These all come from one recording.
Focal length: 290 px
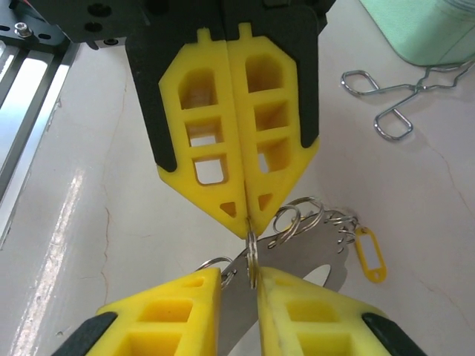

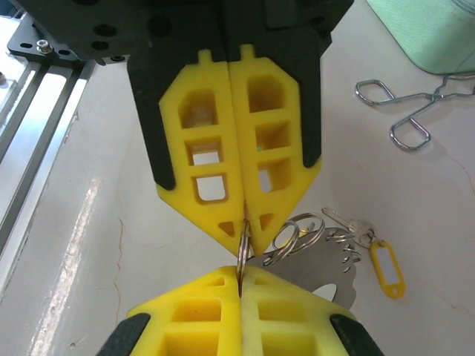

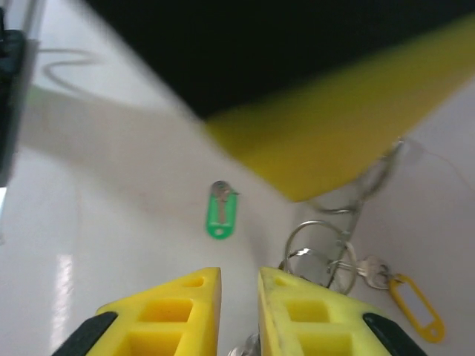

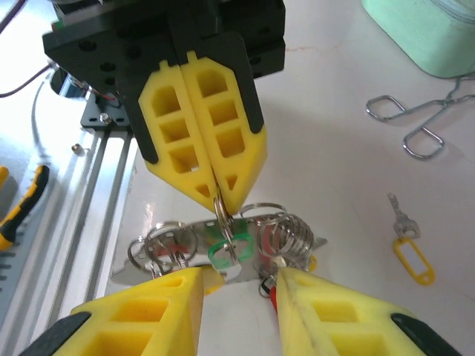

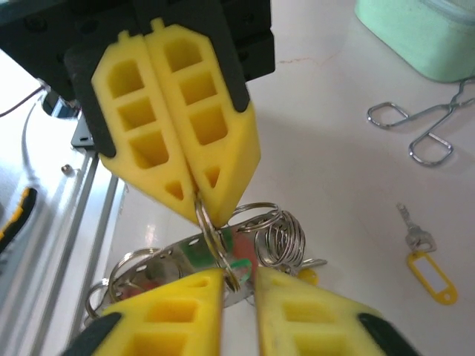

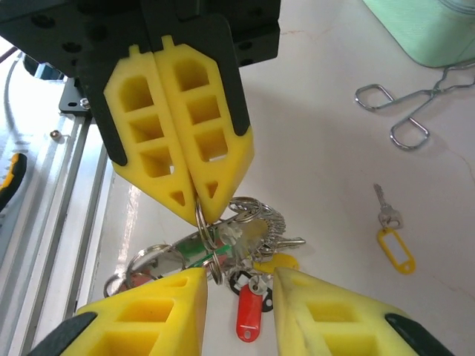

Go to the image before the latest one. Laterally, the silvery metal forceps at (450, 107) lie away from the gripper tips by 10.5 inches to the right.
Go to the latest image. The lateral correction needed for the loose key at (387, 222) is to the right.
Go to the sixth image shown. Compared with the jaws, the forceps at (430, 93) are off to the right.
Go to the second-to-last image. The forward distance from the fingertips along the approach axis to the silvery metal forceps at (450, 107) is 11.8 inches.
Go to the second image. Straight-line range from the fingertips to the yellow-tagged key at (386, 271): 8.1 inches.
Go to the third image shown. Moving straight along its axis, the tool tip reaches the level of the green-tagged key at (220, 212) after 5.2 inches.
